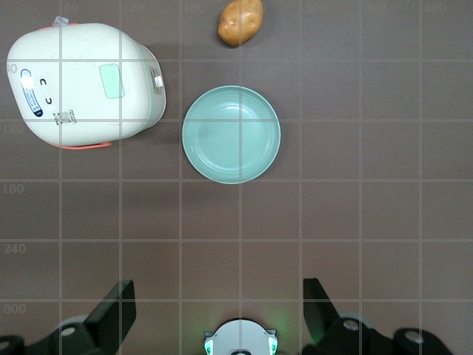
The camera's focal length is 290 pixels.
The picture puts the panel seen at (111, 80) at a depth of 39 centimetres.
